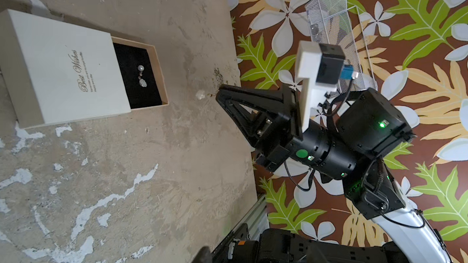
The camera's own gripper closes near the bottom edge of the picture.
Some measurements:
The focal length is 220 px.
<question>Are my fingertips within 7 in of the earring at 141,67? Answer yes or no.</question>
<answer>no</answer>
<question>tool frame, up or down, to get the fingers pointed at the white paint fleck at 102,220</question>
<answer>down</answer>
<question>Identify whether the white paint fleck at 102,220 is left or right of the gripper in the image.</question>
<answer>left</answer>
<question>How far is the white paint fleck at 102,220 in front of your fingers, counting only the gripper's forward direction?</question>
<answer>12.9 cm</answer>
